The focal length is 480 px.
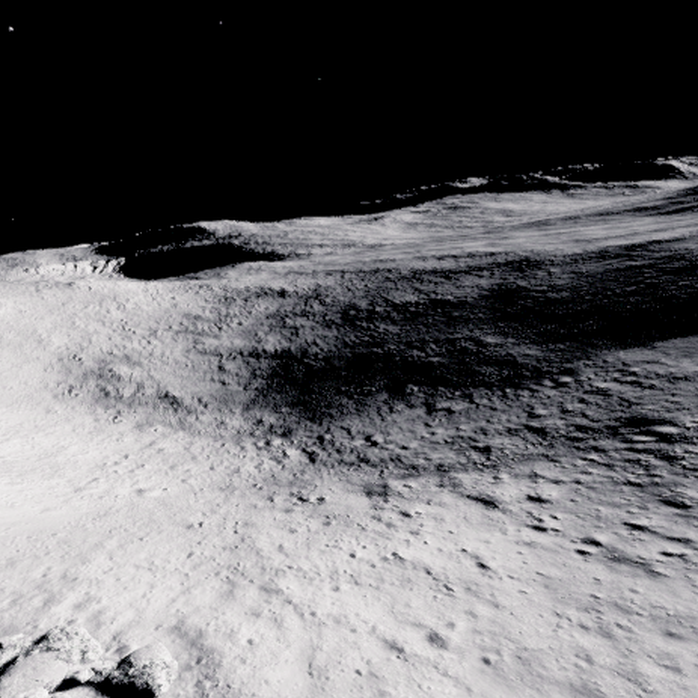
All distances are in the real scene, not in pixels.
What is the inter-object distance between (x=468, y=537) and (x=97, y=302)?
74.6m

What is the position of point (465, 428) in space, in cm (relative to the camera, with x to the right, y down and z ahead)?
(769, 532, 3189)

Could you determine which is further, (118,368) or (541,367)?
(118,368)

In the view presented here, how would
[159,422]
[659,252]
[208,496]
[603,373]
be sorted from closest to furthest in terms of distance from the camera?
[208,496] < [603,373] < [159,422] < [659,252]

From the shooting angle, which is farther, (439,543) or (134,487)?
(134,487)

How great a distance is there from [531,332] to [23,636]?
45639 millimetres

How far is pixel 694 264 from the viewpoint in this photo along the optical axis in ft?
171

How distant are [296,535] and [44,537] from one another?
10.6 meters

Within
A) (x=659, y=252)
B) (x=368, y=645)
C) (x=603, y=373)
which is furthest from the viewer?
(x=659, y=252)

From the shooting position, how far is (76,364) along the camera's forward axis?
2222 inches

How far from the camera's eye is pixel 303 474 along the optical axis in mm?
30698

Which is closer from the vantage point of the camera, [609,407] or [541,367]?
[609,407]

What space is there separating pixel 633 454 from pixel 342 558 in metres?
14.0

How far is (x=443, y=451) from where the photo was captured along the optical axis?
95.0ft

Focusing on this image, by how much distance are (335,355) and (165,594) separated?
1692 inches

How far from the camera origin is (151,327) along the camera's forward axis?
6986 centimetres

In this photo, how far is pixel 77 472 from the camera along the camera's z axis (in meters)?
31.1

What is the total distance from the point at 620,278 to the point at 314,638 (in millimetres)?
56621

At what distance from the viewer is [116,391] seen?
51811 millimetres

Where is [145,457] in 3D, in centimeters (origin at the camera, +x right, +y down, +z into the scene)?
(-1504, 805, 3611)

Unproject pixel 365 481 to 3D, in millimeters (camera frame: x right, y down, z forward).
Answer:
(917, 7343, 26736)

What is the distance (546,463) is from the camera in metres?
23.2

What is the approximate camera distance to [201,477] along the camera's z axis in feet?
106
